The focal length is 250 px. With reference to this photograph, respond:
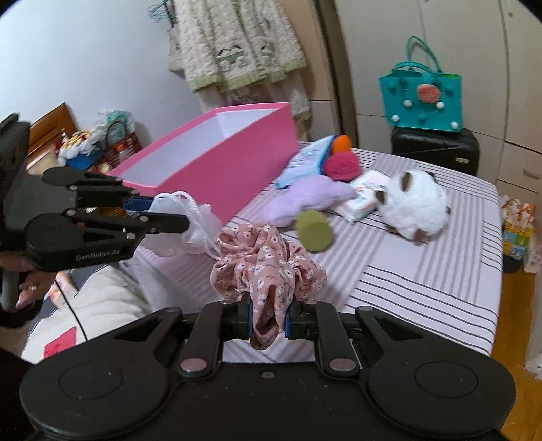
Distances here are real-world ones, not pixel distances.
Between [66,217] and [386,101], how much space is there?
942mm

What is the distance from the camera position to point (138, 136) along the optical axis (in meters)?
1.280

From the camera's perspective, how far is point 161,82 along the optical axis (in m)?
1.232

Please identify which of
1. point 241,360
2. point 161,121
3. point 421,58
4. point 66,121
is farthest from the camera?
point 161,121

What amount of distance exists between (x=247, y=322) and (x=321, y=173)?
286mm

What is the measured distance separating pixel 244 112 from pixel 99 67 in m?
1.207

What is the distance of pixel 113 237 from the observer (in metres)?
0.150

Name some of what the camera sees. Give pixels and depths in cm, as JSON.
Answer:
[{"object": "striped worktop", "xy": [423, 281], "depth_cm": 21.2}, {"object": "pink floral scrunchie", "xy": [268, 267], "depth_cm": 11.3}]

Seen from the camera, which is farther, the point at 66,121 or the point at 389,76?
the point at 66,121

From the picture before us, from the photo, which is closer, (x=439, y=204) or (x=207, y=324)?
(x=207, y=324)

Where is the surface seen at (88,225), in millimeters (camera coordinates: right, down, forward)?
(-126, -7, 147)

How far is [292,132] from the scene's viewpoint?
422mm

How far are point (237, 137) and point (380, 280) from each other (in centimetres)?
25.3

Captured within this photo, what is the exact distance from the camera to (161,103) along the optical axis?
1.296 metres

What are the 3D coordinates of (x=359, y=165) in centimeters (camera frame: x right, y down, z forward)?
(13.5, -10.2, 34.3)

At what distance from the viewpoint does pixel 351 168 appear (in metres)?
0.342

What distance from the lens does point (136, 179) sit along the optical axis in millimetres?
416

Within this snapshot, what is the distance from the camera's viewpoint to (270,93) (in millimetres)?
1159
